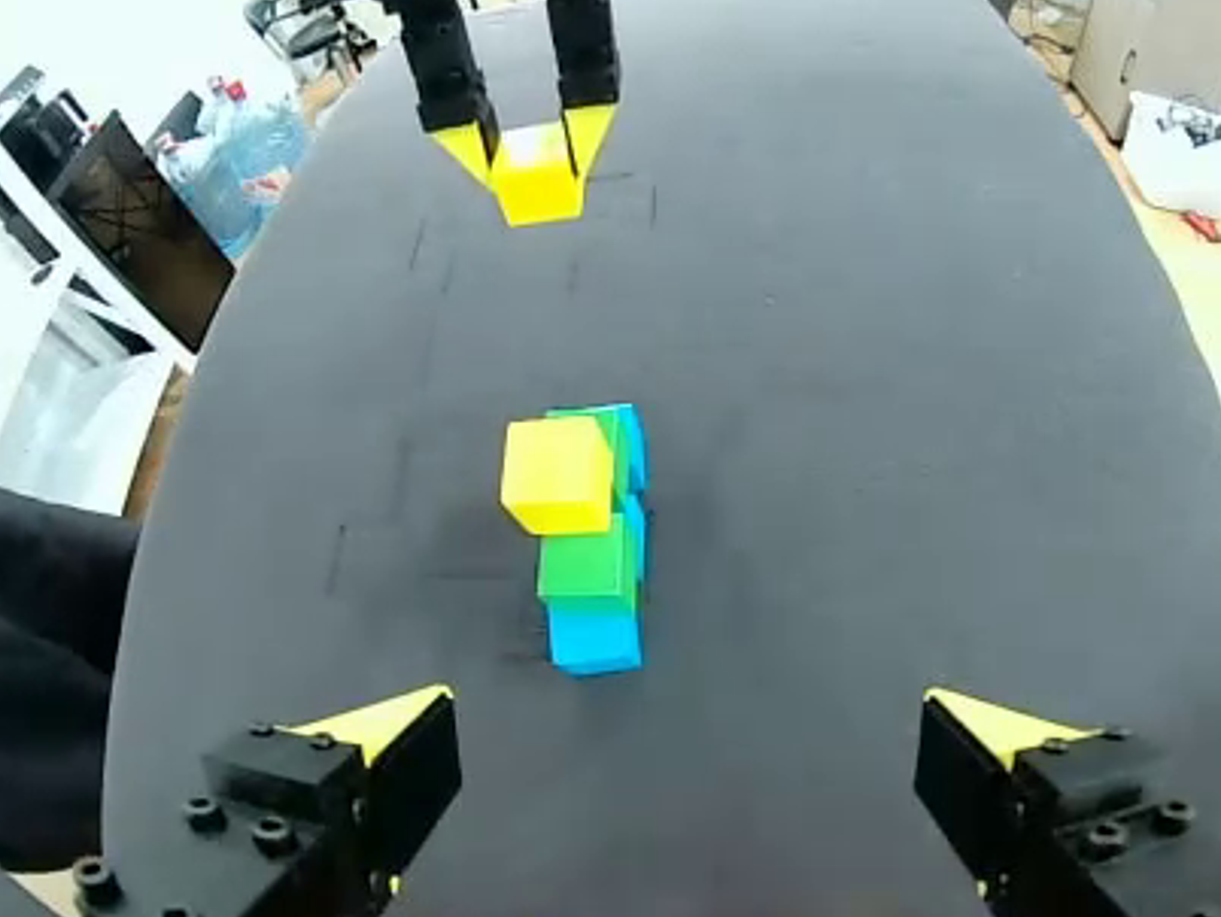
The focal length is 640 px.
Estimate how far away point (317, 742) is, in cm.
7.1
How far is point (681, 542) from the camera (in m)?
0.28
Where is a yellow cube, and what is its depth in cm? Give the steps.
Location: (557, 469)
Edges: (557, 420), (557, 532)
Size in the image = 532 - 420 = 112 px
Real size: about 3.7 cm
Distance from the camera = focal length * real size / size in the image = 640 * 3.7 / 112 = 21.1 cm
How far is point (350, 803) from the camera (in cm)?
6.6
